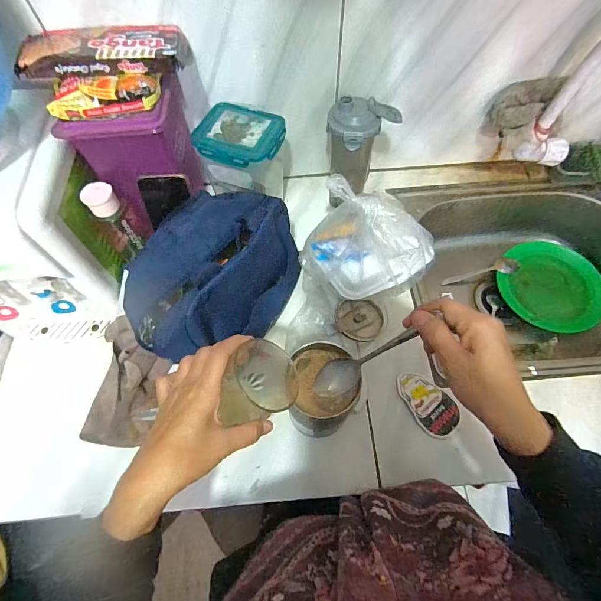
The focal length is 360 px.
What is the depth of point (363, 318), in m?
0.573
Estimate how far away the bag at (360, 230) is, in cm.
56.0
